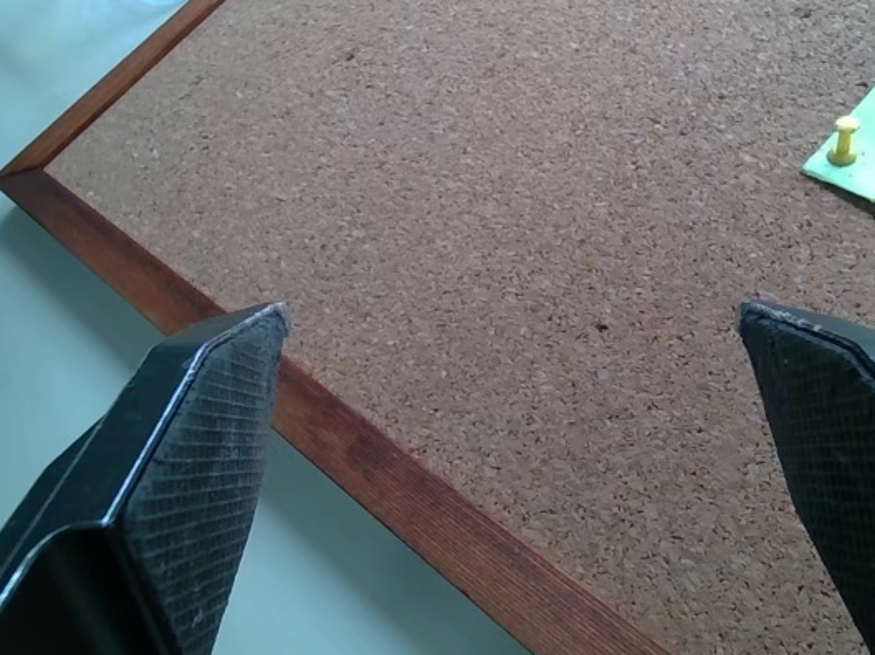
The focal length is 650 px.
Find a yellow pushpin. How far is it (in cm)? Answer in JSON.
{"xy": [842, 156], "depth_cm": 17.6}
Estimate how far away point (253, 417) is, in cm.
9.1
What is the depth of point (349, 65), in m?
0.259
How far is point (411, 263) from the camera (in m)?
0.201
